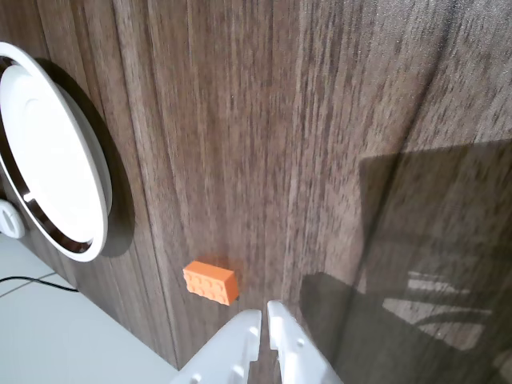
What's the actual width across the block at (x=210, y=281) (cm)? -> 2 centimetres
Roughly how long would you say the block at (x=210, y=281) is (cm)? -> 4 centimetres
Estimate the camera's range to the plate at (x=49, y=161). Answer in cm. -> 26 centimetres
